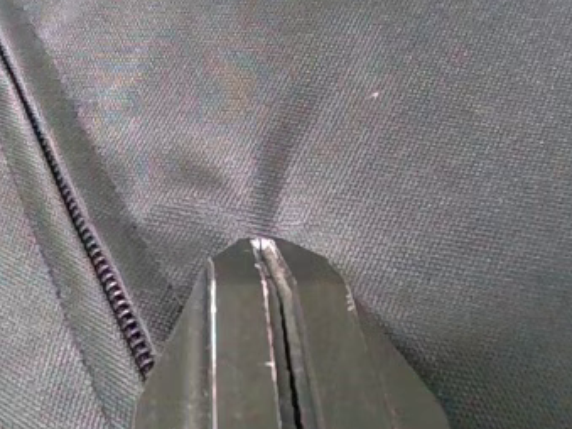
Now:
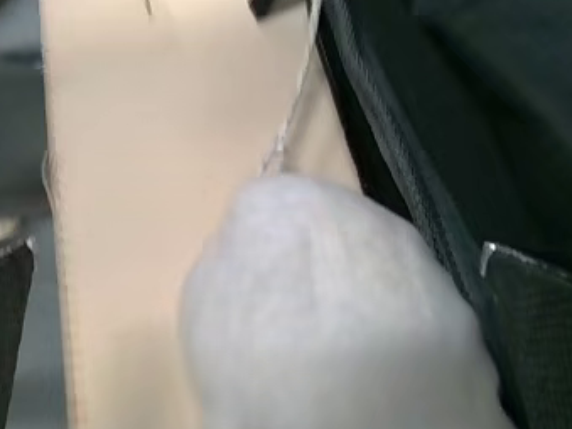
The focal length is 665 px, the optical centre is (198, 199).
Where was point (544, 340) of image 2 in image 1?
on the gripper
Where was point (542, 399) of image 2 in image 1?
on the gripper
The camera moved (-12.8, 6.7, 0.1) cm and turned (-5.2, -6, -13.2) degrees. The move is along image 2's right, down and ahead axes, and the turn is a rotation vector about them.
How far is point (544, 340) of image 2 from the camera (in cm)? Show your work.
Same point in image 1: it moves with the camera, so can't triangulate
Estimated depth ≈ 8.4 cm
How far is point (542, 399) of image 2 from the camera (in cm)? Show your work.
Same point in image 1: it moves with the camera, so can't triangulate
Estimated depth ≈ 8.5 cm
